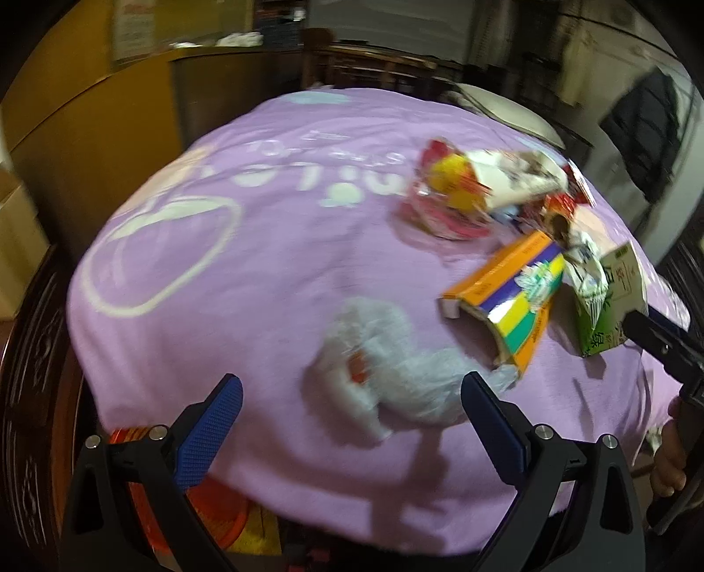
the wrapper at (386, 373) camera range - 112 mm
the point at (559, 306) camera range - 174 mm
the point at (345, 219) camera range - 203 mm
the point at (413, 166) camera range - 280 mm
